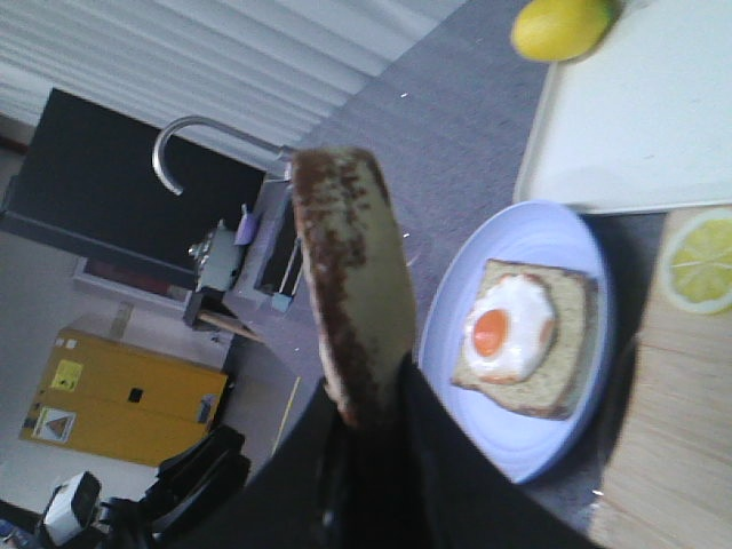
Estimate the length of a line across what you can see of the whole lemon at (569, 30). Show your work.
True span ~ 7.7 cm
Edges: (512, 30), (606, 30)
Span in pixels = 606 - 512 = 94 px
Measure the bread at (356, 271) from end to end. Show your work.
True span ~ 5.0 cm
Edges: (333, 148), (385, 424)
Span in pixels = sqrt((385 - 333)**2 + (424 - 148)**2) = 281 px
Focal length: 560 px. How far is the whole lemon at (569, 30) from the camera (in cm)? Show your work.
Distance from the camera = focal length * true span / span in pixels = 560 * 7.7 / 94 = 45.9 cm
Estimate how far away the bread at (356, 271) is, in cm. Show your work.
Distance from the camera = focal length * true span / span in pixels = 560 * 5.0 / 281 = 10.0 cm
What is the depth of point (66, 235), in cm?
213.6
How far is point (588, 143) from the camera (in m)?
0.45
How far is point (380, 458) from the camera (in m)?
0.09
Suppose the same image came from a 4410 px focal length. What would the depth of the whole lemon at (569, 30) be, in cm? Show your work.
Distance from the camera = focal length * true span / span in pixels = 4410 * 7.7 / 94 = 361.2 cm
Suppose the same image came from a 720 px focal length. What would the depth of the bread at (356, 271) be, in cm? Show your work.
Distance from the camera = focal length * true span / span in pixels = 720 * 5.0 / 281 = 12.8 cm
